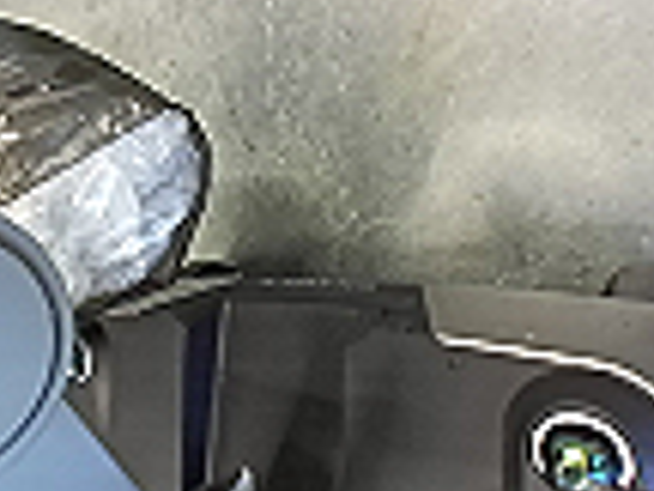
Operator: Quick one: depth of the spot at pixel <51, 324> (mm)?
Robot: 271 millimeters.
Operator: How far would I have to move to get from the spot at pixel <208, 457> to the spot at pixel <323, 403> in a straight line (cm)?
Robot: 15.7 centimeters.
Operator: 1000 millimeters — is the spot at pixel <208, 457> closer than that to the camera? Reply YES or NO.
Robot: YES.
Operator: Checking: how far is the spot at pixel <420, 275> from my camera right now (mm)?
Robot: 669 millimeters.
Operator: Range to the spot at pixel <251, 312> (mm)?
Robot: 554 millimeters.
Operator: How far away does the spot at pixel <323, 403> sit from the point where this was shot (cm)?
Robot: 48.1 centimeters.
